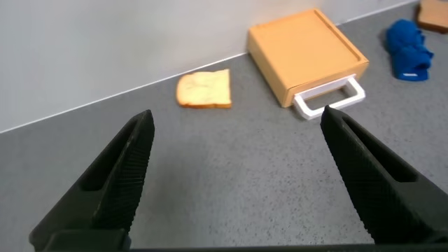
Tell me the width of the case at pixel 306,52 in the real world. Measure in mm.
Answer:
209
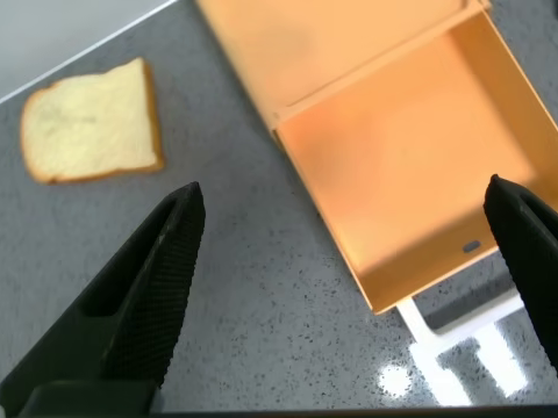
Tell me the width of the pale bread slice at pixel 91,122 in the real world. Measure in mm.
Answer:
137
